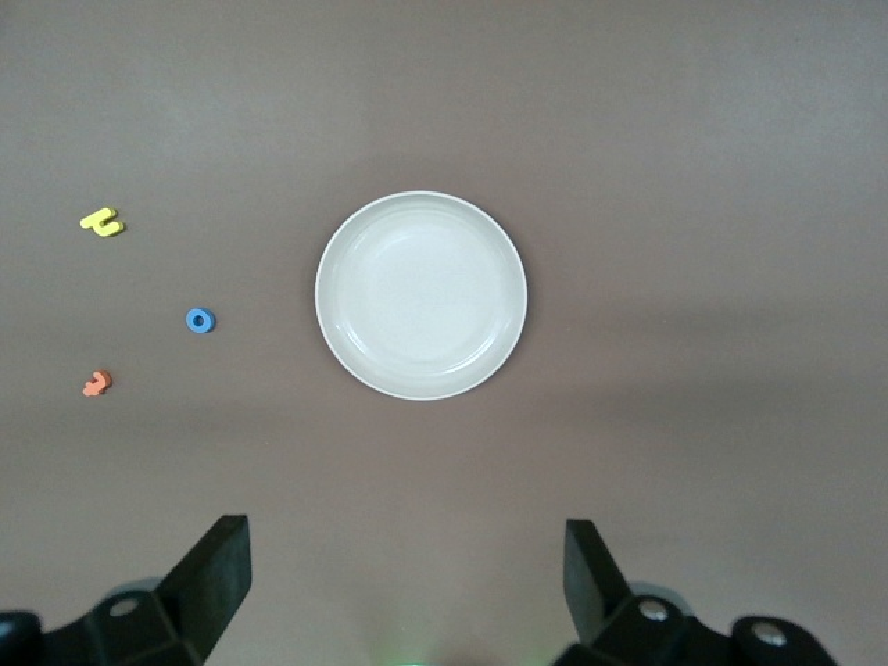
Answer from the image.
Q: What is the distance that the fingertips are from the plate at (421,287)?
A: 37.1 cm
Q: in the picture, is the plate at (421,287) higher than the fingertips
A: yes
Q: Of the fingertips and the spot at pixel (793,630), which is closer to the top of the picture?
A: the fingertips
